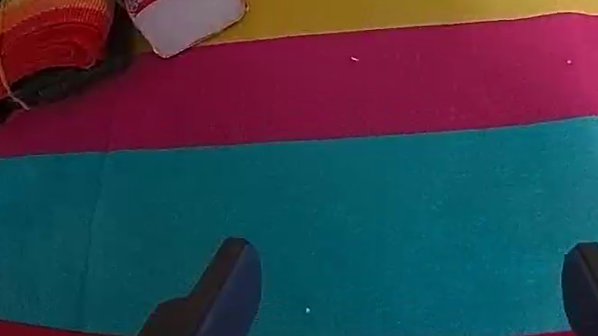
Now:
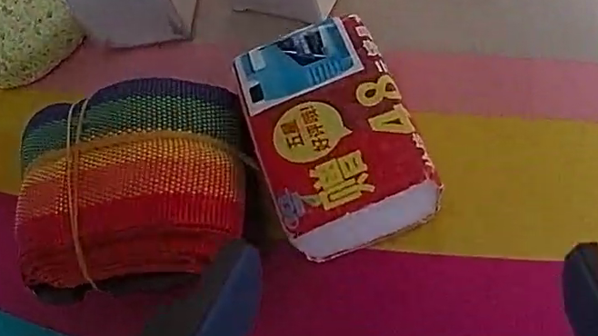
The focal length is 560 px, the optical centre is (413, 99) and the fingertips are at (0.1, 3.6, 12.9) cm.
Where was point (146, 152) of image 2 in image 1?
out of view
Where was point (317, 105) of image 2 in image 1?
out of view
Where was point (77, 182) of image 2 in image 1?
[0, 26]
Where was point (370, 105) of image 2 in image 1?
out of view
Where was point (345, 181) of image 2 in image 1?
out of view
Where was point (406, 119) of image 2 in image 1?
out of view
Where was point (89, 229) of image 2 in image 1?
[7, 51]
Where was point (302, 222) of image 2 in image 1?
[140, 4]
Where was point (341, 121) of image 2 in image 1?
out of view
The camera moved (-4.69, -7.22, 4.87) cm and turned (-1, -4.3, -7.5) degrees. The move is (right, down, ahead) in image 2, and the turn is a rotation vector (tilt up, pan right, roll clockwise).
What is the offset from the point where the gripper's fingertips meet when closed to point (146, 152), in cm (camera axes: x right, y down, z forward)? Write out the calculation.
Same point in image 1: out of view, so can't triangulate
Depth by eye ≈ 13.1 cm
Right of the camera ≈ -6.8 cm
Down from the camera ≈ 1.3 cm
Offset = (right, down, depth) - fingertips = (-6.8, 1.3, 13.1) - (0.1, 3.6, 12.9) = (-6.9, -2.3, 0.2) cm
Between the fingers? no
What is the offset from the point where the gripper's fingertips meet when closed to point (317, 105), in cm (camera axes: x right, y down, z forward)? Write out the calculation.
Same point in image 1: out of view, so can't triangulate
Depth by eye ≈ 13.9 cm
Right of the camera = (x - centre x) × depth / focal length = (317 - 413) × 13.9 / 560 = -2.4 cm
Down from the camera = (y - centre y) × depth / focal length = (105 - 99) × 13.9 / 560 = 0.1 cm
Offset = (right, down, depth) - fingertips = (-2.4, 0.1, 13.9) - (0.1, 3.6, 12.9) = (-2.5, -3.5, 1.0) cm
Between the fingers? no
